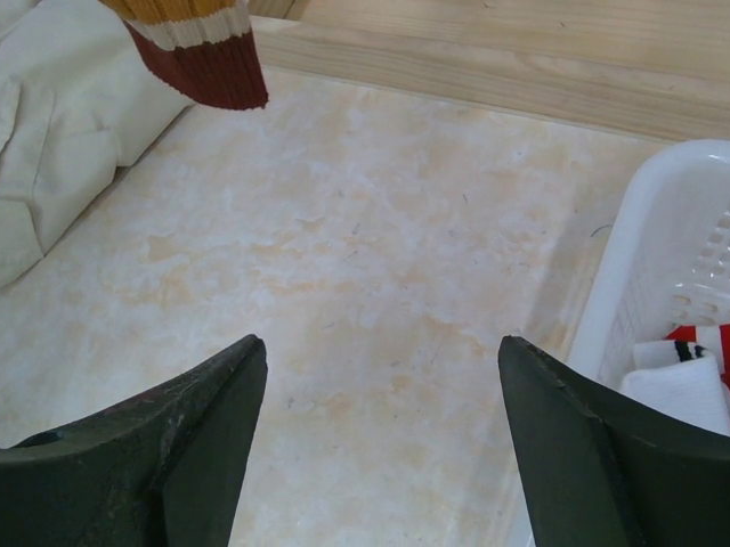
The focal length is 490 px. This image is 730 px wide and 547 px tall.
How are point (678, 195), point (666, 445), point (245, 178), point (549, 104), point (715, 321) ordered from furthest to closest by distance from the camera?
1. point (245, 178)
2. point (549, 104)
3. point (715, 321)
4. point (678, 195)
5. point (666, 445)

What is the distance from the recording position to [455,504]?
1.020 feet

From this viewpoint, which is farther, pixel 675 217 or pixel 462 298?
pixel 462 298

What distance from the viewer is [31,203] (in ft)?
1.554

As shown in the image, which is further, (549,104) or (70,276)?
(70,276)

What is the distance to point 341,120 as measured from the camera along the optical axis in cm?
45.0

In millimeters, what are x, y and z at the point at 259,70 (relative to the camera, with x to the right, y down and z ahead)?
(-47, -92, 227)

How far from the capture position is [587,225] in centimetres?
34.6

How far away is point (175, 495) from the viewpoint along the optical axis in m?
0.087

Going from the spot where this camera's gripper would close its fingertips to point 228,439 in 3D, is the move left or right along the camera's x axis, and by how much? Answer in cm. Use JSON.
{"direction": "left", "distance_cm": 3.8}

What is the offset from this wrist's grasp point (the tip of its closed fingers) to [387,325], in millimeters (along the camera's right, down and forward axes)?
(11, 17, 220)

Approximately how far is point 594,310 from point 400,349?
160 millimetres

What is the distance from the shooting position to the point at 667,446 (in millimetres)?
65

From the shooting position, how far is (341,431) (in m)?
0.351

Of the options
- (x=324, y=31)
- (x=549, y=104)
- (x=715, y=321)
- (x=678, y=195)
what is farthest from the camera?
(x=324, y=31)

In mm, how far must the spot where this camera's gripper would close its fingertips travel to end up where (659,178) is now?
181

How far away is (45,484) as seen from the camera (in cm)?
5.6

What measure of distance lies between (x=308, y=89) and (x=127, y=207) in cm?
21.1

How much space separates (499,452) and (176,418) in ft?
0.886

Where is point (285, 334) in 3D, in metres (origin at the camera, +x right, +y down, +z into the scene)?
(-0.061, 0.048, 0.393)

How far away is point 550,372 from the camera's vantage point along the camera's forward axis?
0.107 metres

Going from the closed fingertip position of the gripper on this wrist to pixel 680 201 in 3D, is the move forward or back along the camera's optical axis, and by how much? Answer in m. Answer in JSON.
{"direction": "forward", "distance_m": 0.099}

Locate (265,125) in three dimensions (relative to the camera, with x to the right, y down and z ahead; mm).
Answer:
(-94, -141, 477)

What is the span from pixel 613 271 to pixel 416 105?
26.0 cm

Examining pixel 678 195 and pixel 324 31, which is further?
pixel 324 31

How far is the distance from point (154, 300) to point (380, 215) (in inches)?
8.42

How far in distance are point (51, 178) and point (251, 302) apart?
24.8 cm
